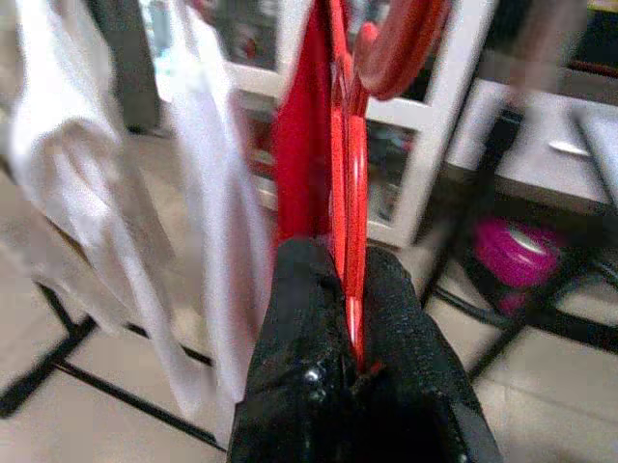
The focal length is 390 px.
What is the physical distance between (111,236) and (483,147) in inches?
12.40

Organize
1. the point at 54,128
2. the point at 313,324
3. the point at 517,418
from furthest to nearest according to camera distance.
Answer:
the point at 517,418 > the point at 54,128 > the point at 313,324

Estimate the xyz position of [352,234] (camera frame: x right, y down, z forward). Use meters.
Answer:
(0.009, 0.002, 0.072)

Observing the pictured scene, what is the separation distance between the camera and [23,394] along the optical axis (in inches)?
32.76

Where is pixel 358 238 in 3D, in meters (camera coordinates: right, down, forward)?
(0.010, 0.003, 0.073)

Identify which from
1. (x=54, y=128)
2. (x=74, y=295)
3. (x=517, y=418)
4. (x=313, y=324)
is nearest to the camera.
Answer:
(x=313, y=324)

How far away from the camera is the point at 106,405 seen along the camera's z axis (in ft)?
2.713

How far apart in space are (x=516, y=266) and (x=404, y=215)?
0.330 meters

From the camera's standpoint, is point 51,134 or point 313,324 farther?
point 51,134

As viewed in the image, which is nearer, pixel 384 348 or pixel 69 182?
pixel 384 348

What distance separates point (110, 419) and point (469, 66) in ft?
3.516

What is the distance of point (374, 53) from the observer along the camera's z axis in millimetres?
61

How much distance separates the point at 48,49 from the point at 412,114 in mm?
826

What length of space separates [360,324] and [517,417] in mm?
1028

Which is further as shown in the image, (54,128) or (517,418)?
(517,418)

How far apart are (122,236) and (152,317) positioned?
0.110 meters

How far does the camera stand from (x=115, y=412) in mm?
816

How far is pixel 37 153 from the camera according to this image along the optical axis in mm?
263

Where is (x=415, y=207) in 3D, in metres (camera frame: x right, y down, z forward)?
(0.320, -0.050, 1.127)

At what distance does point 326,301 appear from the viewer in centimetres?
6.6

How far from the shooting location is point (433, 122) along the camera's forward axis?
94.5 cm

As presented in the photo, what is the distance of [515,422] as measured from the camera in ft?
2.848

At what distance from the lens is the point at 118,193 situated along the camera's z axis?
320 millimetres
